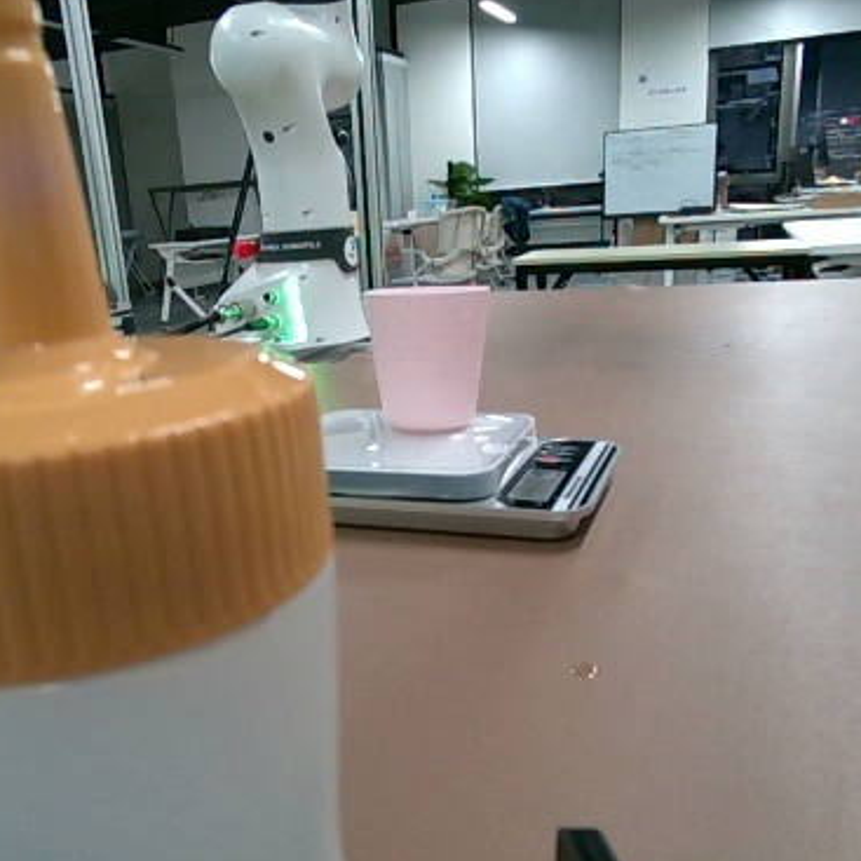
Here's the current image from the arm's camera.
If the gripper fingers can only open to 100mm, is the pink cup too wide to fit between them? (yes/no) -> No
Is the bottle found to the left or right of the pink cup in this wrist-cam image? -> Left
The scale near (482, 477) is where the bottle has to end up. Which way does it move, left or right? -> Right
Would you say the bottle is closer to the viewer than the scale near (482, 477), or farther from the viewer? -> Closer
